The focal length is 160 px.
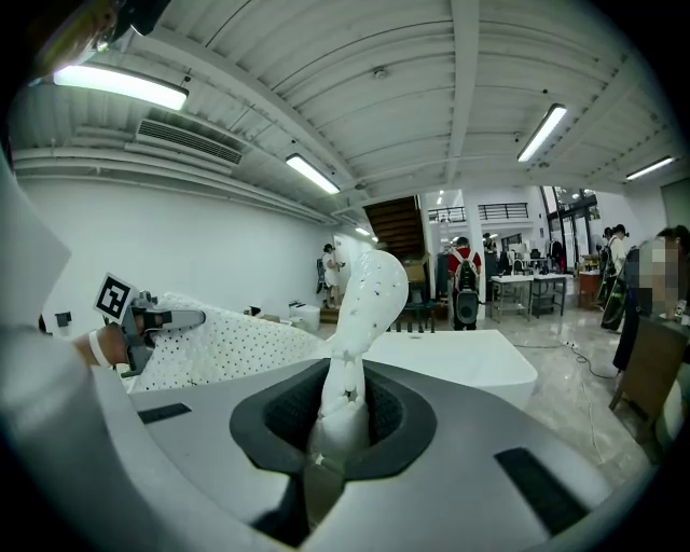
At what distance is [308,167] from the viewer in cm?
179.9

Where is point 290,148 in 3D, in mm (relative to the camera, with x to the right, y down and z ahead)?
(-676, -1693, 1759)

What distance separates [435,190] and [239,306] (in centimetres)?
418.2

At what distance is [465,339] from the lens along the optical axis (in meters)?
1.068

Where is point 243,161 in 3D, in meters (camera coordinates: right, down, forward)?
(-1.389, -1.634, 1.798)

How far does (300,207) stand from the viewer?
297.9cm

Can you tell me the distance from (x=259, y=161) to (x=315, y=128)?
958mm

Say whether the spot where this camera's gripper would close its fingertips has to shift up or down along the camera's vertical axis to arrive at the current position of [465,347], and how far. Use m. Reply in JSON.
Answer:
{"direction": "down", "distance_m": 0.447}

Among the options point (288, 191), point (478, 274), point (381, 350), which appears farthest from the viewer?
point (288, 191)

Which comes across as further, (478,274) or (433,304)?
(433,304)

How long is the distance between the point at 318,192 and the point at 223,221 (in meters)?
1.932

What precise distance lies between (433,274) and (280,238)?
3203mm

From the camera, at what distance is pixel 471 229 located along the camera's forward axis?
248.1 centimetres

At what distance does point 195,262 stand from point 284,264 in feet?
5.384

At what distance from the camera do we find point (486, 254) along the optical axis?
2591 millimetres

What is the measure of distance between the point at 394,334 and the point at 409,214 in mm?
3381

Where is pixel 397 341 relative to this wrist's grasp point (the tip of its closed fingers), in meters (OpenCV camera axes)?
(0.460, 0.472, 1.153)

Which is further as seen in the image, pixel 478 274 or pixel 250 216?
pixel 250 216

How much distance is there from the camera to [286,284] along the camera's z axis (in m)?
3.243

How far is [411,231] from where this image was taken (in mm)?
4192

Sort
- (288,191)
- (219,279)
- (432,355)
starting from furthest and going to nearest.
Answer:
(288,191), (219,279), (432,355)

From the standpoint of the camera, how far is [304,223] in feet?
12.478

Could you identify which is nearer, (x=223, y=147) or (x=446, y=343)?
(x=446, y=343)

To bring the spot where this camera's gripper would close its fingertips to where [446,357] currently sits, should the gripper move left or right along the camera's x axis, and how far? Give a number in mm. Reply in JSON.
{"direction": "right", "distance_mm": 687}

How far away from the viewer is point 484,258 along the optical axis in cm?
243.4

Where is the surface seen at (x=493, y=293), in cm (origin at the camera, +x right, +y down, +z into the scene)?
(291.7, 31.5, 249.1)

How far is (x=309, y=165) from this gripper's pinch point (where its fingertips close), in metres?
2.245
